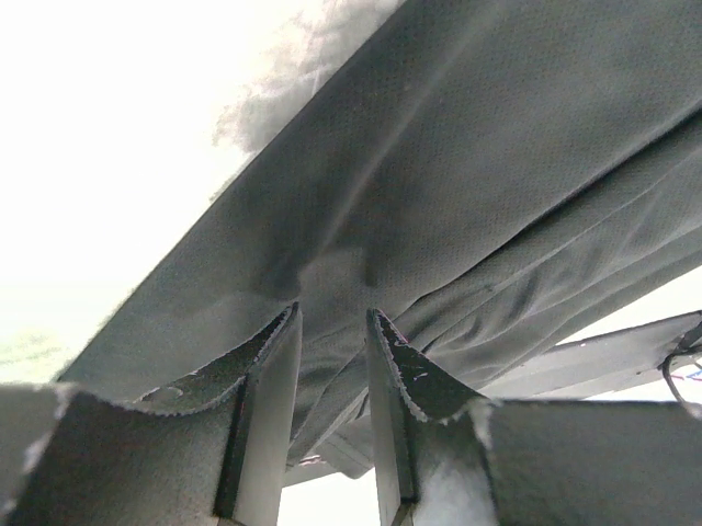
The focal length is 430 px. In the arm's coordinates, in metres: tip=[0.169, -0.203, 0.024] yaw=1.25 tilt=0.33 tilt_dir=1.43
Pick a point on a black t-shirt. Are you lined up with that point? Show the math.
Black t-shirt: pixel (461, 163)
Spot straight below the gripper: (326, 301)
Gap right in the picture ≈ 0.043 m
Gap up in the picture ≈ 0.049 m
Picture right, in the arm's axes = (cos(yaw), sin(yaw)) = (cos(1.25), sin(1.25)) = (0.315, 0.949)
Picture up, in the arm's axes = (-sin(yaw), cos(yaw)) = (-0.949, 0.315)
Move = gap right × picture right + gap up × picture up = 0.043 × (0.315, 0.949) + 0.049 × (-0.949, 0.315) = (-0.033, 0.056) m
Goal = tip + move = (0.169, -0.203) + (-0.033, 0.056) = (0.136, -0.147) m
Distance to move = √((-0.033)² + 0.056²) = 0.065 m
Lined up (within 0.02 m)? 0.065 ≥ 0.02, so no
